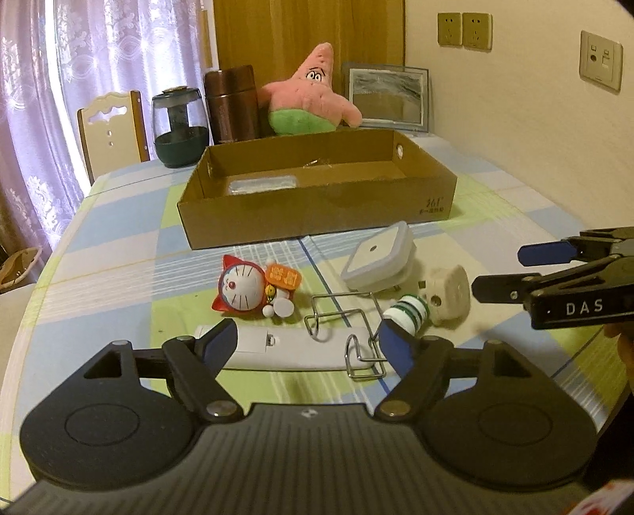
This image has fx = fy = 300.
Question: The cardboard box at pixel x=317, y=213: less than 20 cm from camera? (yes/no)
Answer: no

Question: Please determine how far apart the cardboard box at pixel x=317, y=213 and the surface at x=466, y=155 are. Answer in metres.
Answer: Looks like 0.448 m.

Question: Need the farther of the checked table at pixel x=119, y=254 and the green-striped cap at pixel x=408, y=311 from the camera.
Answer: Probably the checked table.

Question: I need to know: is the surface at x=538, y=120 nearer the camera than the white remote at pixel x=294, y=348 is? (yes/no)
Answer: no

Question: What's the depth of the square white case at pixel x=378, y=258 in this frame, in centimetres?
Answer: The depth is 24.0 cm.

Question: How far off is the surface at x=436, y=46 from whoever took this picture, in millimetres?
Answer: 549 mm.

